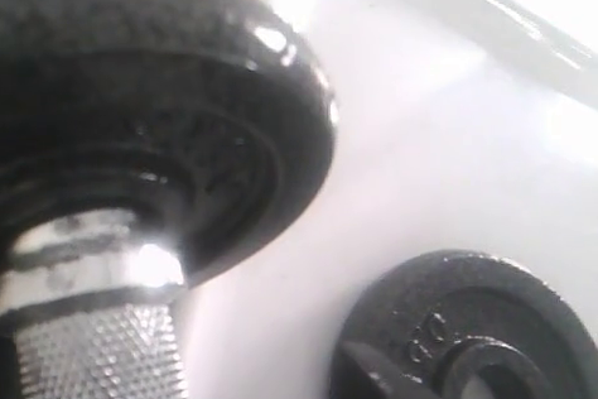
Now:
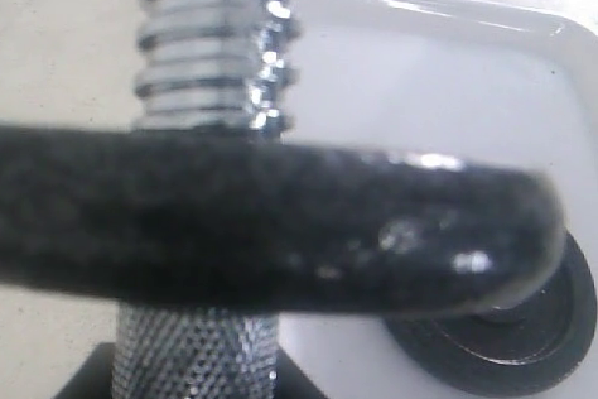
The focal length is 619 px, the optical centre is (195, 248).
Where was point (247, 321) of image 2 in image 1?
moved
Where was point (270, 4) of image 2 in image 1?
out of view
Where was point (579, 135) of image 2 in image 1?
out of view
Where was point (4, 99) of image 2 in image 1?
out of view
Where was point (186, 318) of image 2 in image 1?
moved
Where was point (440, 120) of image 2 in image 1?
[564, 157]
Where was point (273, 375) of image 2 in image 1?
on the gripper
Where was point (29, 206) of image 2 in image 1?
moved
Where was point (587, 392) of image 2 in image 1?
out of view
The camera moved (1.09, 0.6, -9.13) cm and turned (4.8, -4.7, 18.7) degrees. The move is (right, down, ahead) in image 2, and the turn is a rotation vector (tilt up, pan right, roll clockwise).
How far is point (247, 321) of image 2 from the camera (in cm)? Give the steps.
Match in image 1: it moved, so can't triangulate
Depth by eye ≈ 8.4 cm
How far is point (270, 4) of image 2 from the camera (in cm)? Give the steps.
Match in image 1: out of view, so can't triangulate
Depth by eye ≈ 8.6 cm
